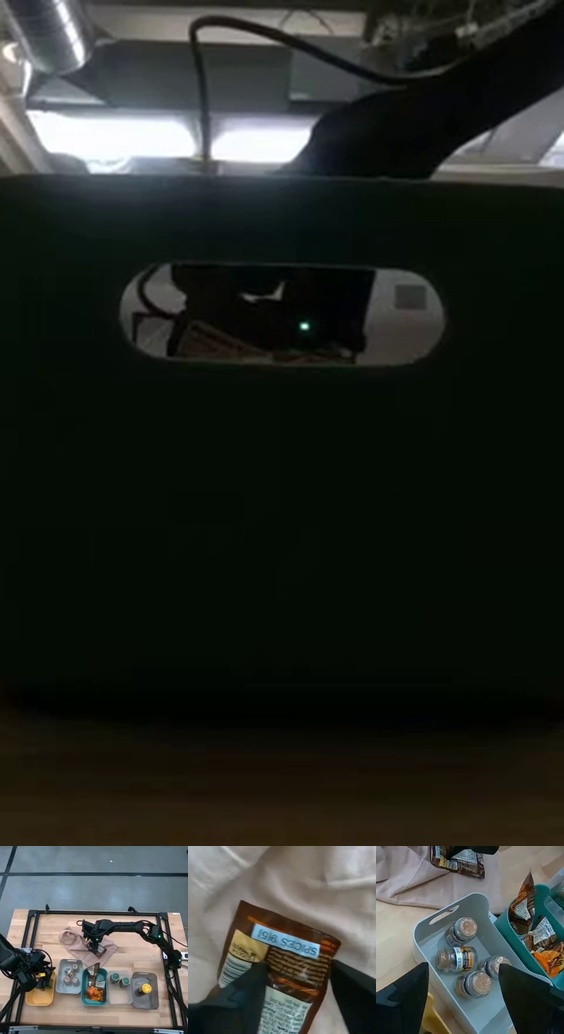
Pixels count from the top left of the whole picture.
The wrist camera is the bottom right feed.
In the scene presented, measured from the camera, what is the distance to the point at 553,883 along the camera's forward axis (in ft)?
1.32

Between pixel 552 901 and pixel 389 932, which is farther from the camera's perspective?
pixel 552 901

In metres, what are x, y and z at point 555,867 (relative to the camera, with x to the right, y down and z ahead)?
(0.245, -0.211, 0.534)

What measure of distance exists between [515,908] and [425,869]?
17.7cm

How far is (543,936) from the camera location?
1.195 ft

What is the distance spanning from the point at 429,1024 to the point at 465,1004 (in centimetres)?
8.3

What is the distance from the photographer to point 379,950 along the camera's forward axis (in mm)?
251

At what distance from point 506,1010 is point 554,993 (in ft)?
0.88

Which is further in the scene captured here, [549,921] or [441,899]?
[549,921]

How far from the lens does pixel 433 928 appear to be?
272 mm

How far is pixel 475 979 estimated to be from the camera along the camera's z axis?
24.1 cm

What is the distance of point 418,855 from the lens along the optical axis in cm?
30.9

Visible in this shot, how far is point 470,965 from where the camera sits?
0.881 feet

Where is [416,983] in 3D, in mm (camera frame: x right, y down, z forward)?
(-24, 20, 74)

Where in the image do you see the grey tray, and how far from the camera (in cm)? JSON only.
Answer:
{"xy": [433, 935], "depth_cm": 29.6}

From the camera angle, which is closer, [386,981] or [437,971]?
[386,981]

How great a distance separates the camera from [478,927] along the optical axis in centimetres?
31.3

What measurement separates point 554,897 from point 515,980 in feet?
1.08
